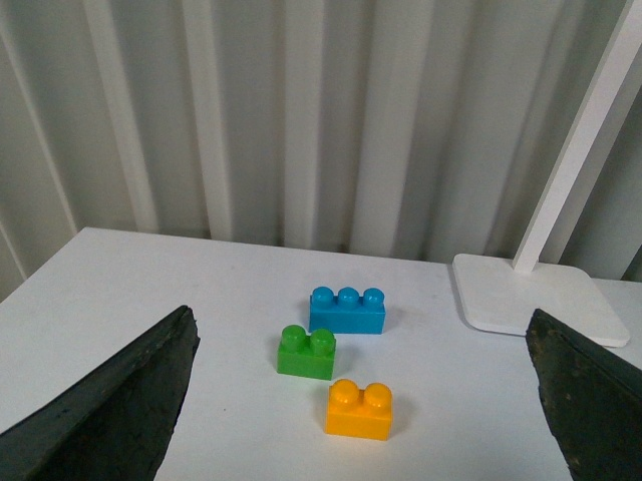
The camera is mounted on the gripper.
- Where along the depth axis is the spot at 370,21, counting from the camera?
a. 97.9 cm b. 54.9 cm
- b
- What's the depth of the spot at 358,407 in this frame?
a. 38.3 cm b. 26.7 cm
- a
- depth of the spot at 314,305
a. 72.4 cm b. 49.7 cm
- b
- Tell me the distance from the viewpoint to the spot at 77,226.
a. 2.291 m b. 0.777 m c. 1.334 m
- b
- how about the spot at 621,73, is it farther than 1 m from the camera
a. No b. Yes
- a
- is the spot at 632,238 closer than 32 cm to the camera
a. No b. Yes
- a
